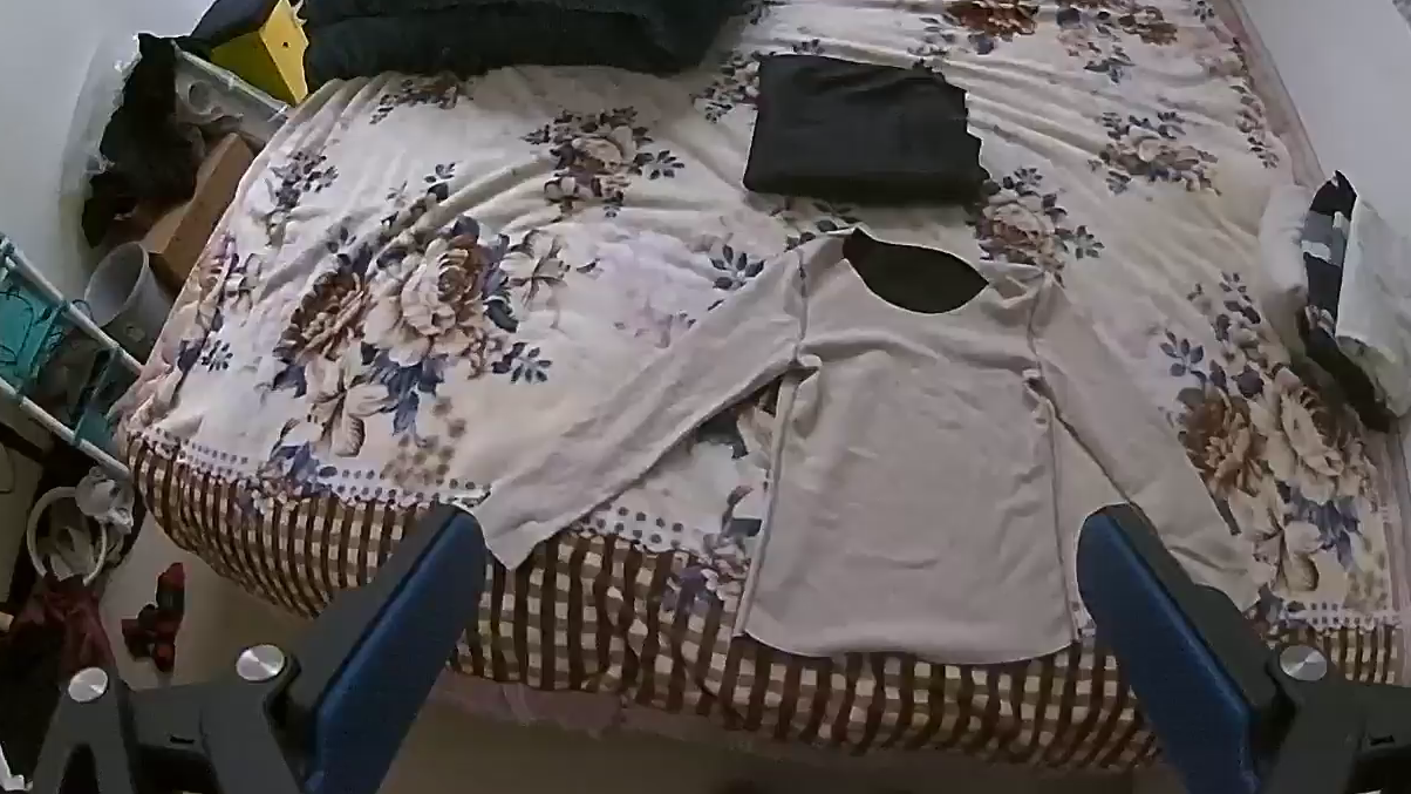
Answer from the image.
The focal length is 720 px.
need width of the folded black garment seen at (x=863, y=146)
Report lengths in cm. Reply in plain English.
roughly 31.7 centimetres

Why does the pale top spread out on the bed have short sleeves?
It doesn't; the pale top has long sleeves.

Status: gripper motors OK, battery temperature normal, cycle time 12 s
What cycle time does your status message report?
12 s

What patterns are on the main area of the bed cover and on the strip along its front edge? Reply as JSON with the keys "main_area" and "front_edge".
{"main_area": "floral", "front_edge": "checked"}

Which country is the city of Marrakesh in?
Morocco

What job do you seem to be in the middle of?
I seem to be folding clothes on a bed.

